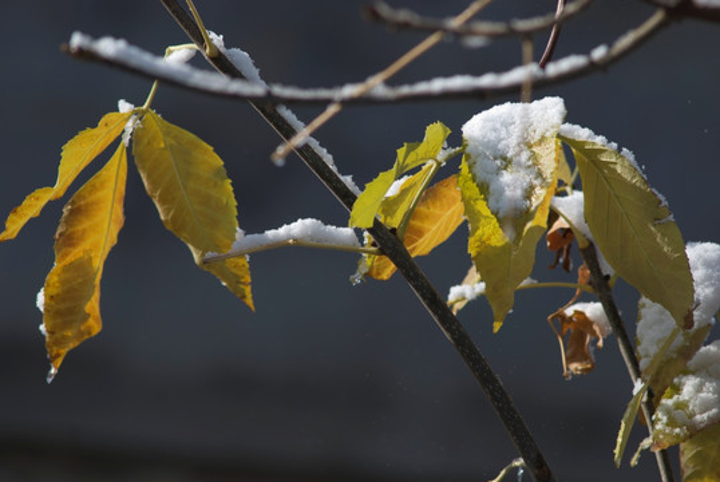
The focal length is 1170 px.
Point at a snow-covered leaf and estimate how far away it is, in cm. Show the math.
Pixel: (510, 192)
Edges: (494, 328), (521, 106)
Apparent span = sqrt((521 - 494)^2 + (328 - 106)^2) = 224 px
True span: about 7.6 cm
Depth = focal length * true span / apparent span = 1170 * 7.6 / 224 = 39.7 cm
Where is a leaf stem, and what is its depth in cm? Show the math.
Pixel: (287, 245)
Edges: (205, 256), (378, 248)
Apparent span = sqrt((378 - 205)^2 + (256 - 248)^2) = 173 px
True span: about 6.2 cm
Depth = focal length * true span / apparent span = 1170 * 6.2 / 173 = 41.9 cm
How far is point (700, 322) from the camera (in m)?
0.45
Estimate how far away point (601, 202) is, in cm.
41.1
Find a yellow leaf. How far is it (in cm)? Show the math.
Pixel: (83, 259)
Edges: (54, 368), (121, 143)
Apparent span = sqrt((121 - 54)^2 + (368 - 143)^2) = 235 px
True span: about 8.7 cm
Depth = focal length * true span / apparent span = 1170 * 8.7 / 235 = 43.3 cm
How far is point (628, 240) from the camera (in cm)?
40.8
